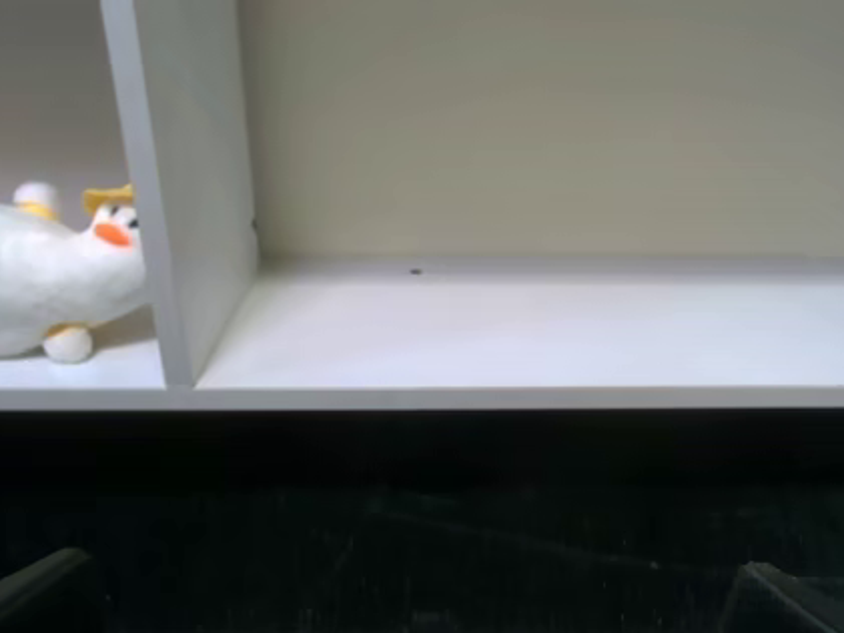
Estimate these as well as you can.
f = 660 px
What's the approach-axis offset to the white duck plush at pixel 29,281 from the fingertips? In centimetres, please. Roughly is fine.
22 cm ahead.
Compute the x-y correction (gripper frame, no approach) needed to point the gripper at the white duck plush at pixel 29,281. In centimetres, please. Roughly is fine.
You'd move 19 cm left and 4 cm down.
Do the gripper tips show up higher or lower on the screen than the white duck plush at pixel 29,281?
The gripper tips are lower in the photo.
